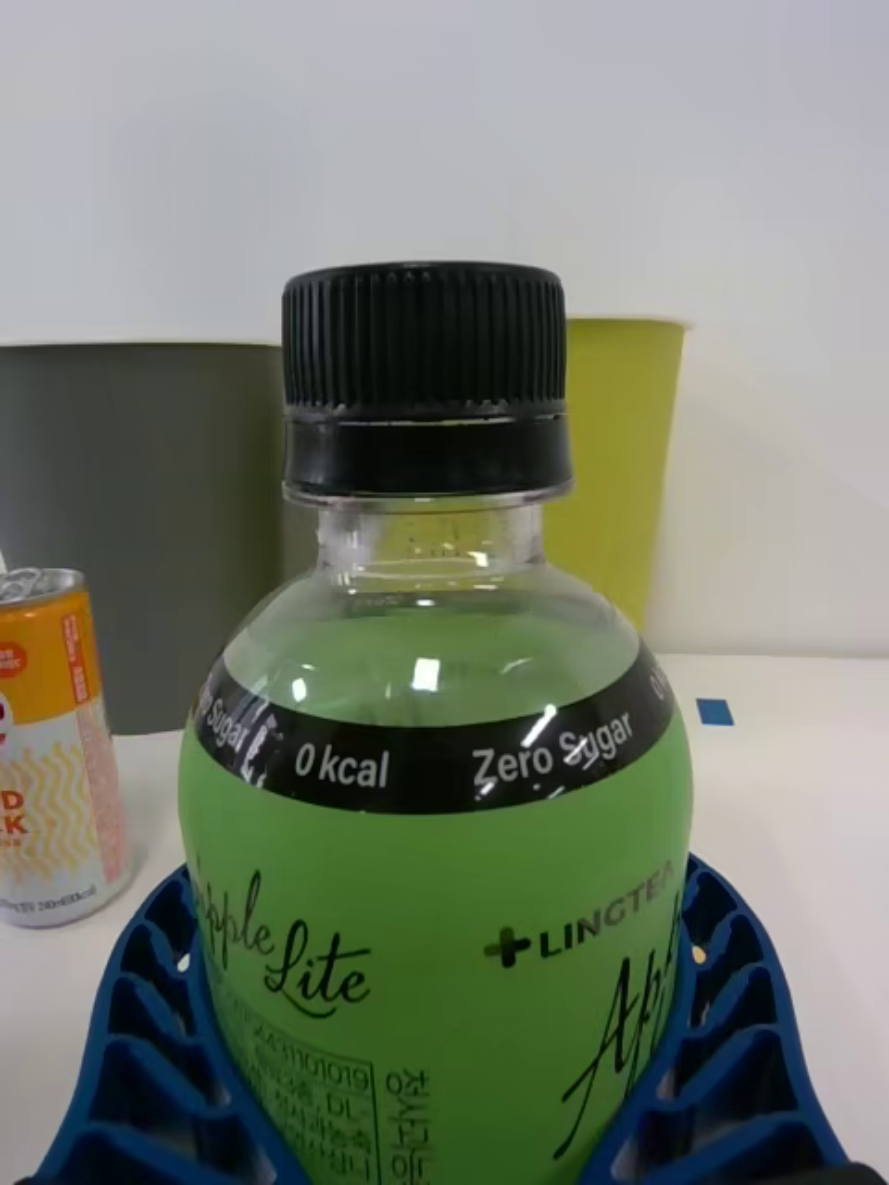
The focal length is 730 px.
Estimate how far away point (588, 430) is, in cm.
34.6
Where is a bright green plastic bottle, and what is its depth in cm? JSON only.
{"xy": [436, 845], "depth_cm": 10.9}
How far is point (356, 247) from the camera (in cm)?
49.6
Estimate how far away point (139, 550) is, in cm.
40.8
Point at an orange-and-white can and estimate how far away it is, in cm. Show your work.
Location: (63, 837)
Edges: (64, 569), (64, 921)
Size in the image = 921 - 569 = 352 px
Real size ~ 13.8 cm
Depth = focal length * real size / size in the image = 730 * 13.8 / 352 = 28.6 cm
